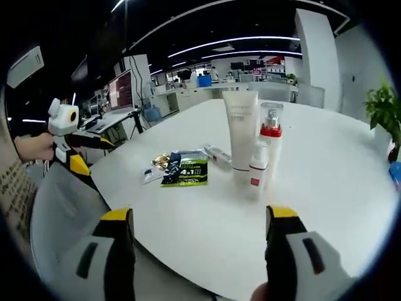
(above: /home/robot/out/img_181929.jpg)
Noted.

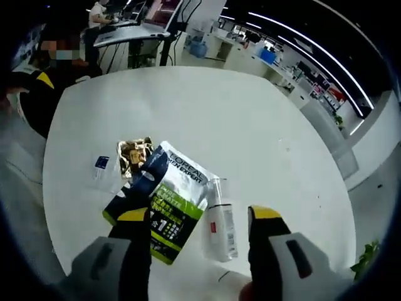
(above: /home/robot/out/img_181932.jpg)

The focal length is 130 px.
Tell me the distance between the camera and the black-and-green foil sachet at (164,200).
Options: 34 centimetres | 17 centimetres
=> 17 centimetres
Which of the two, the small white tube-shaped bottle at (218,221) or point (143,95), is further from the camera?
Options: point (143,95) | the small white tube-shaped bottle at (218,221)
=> point (143,95)
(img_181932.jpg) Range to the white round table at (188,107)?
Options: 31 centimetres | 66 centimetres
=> 31 centimetres
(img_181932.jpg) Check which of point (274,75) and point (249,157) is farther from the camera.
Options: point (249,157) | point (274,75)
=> point (274,75)
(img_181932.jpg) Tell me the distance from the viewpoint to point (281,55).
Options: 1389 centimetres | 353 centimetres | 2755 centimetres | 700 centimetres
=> 353 centimetres
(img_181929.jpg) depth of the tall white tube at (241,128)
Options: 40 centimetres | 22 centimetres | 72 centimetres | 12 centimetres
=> 22 centimetres
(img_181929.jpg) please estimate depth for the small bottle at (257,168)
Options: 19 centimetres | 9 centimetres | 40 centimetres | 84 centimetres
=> 19 centimetres
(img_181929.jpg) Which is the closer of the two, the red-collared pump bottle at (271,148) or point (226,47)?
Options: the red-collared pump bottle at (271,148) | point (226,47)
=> the red-collared pump bottle at (271,148)
